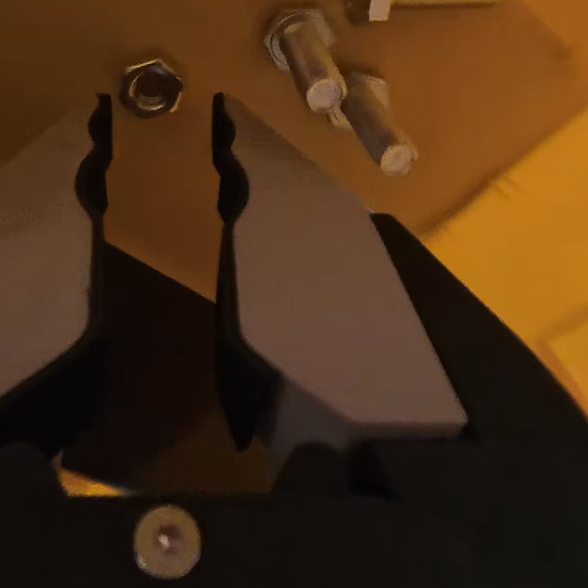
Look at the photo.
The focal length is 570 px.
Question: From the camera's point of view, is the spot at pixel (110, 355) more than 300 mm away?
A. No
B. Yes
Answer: A

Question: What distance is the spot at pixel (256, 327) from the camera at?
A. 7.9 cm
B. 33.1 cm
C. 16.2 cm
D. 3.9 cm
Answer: A

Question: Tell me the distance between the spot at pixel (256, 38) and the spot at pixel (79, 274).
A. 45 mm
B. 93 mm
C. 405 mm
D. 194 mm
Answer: B

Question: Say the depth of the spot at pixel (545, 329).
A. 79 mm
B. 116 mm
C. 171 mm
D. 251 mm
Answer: C

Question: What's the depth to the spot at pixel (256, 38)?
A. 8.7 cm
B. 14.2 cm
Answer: B

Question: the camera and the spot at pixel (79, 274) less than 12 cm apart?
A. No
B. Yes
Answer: B

